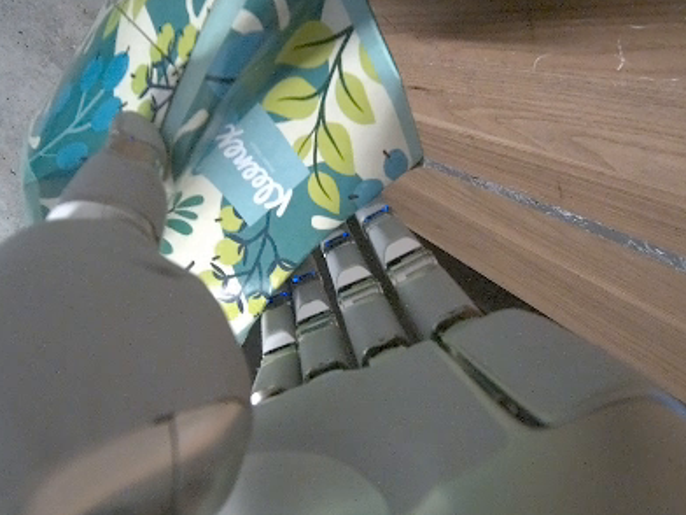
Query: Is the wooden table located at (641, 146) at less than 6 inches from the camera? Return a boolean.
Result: False
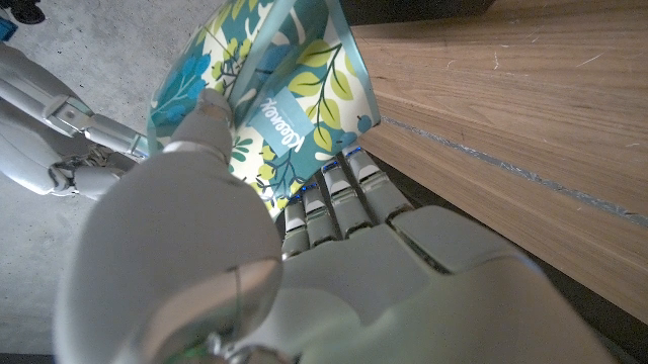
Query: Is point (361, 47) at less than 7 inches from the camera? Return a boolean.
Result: False
